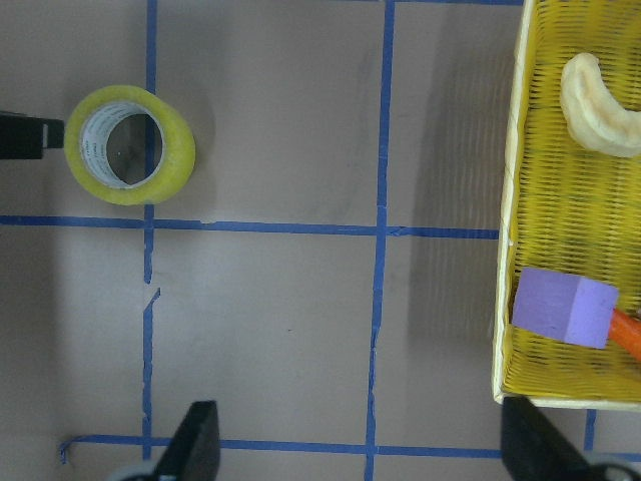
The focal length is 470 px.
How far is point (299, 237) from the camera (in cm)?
48.8
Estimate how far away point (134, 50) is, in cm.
47.6
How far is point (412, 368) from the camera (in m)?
0.497
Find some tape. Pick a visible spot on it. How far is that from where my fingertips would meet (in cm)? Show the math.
Where the fingertips would meet: at (357, 409), depth ≈ 16.0 cm
Tape: at (96, 115), depth ≈ 44.1 cm
Ahead = object depth - fingertip depth = 44.1 - 16.0 = 28.1 cm
Right of the fingertips ≈ -22.6 cm
Down from the fingertips ≈ -17.8 cm
Total distance = sqrt(ahead^2 + right^2 + down^2) = sqrt(28.1^2 + (-22.6)^2 + (-17.8)^2) = 40.2 cm
